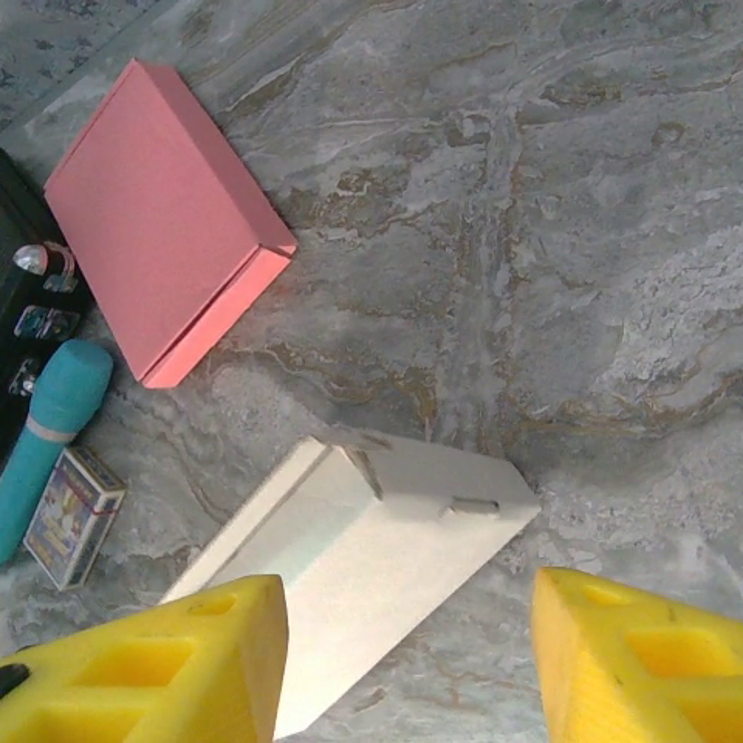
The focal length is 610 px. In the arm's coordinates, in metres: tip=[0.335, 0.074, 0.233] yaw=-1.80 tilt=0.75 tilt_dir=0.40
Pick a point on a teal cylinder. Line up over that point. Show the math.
Teal cylinder: at (37, 457)
Spot straight below the gripper: (629, 501)
Error right in the picture ≈ -0.407 m
Error up in the picture ≈ 0.027 m
Picture right, in the arm's axes = (cos(yaw), sin(yaw)) = (cos(-1.80), sin(-1.80)) = (-0.227, -0.974)
Picture up, in the arm's axes = (-sin(yaw), cos(yaw)) = (0.974, -0.227)
Move = error right × picture right + error up × picture up = -0.407 × (-0.227, -0.974) + 0.027 × (0.974, -0.227) = (0.119, 0.390) m
New position = tip + move = (0.335, 0.074) + (0.119, 0.390) = (0.454, 0.464) m
Distance to move = √(0.119² + 0.390²) = 0.408 m
Lined up before the move (within 0.02 m)? 0.408 ≥ 0.02, so no
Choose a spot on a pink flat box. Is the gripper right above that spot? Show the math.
Pink flat box: at (161, 217)
Spot straight below the gripper: (629, 501)
Error right in the picture ≈ -0.275 m
Error up in the picture ≈ 0.183 m
Picture right, in the arm's axes = (cos(yaw), sin(yaw)) = (cos(-1.80), sin(-1.80)) = (-0.227, -0.974)
Picture up, in the arm's axes = (-sin(yaw), cos(yaw)) = (0.974, -0.227)
Move = error right × picture right + error up × picture up = -0.275 × (-0.227, -0.974) + 0.183 × (0.974, -0.227) = (0.241, 0.226) m
New position = tip + move = (0.335, 0.074) + (0.241, 0.226) = (0.576, 0.300) m
Distance to move = √(0.241² + 0.226²) = 0.330 m
Lined up (within 0.02 m)? 0.330 ≥ 0.02, so no
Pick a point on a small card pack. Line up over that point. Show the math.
Small card pack: at (73, 516)
Spot straight below the gripper: (629, 501)
Error right in the picture ≈ -0.383 m
Error up in the picture ≈ -0.015 m
Picture right, in the arm's axes = (cos(yaw), sin(yaw)) = (cos(-1.80), sin(-1.80)) = (-0.227, -0.974)
Picture up, in the arm's axes = (-sin(yaw), cos(yaw)) = (0.974, -0.227)
Move = error right × picture right + error up × picture up = -0.383 × (-0.227, -0.974) + (-0.015) × (0.974, -0.227) = (0.072, 0.376) m
New position = tip + move = (0.335, 0.074) + (0.072, 0.376) = (0.407, 0.450) m
Distance to move = √(0.072² + 0.376²) = 0.383 m
Lined up before the move (within 0.02 m)? 0.383 ≥ 0.02, so no
